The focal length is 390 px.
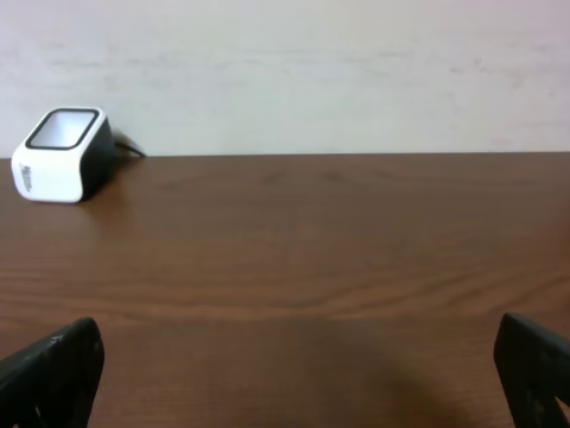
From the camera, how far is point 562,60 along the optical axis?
0.536 meters

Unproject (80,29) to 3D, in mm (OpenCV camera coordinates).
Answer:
(-270, -244, 509)

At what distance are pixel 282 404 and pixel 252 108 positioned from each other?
1.387 feet

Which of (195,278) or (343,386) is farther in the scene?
(195,278)

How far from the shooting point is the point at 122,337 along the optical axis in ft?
0.985

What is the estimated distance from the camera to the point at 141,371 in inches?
10.77

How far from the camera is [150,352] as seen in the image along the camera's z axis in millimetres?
287

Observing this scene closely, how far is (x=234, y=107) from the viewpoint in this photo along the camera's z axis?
56.4 centimetres

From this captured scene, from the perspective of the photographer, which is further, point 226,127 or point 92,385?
point 226,127

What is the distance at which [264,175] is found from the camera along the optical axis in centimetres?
53.9

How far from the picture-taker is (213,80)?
544 millimetres

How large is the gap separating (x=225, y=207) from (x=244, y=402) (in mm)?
255

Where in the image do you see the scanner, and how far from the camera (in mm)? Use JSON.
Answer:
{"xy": [63, 155], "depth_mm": 458}

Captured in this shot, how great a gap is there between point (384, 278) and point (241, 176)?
26.2cm

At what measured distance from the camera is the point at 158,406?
250mm

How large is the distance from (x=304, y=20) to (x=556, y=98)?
39.4 cm

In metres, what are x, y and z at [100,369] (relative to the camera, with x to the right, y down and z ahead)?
(-0.044, 0.037, 0.093)

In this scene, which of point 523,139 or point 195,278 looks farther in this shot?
point 523,139
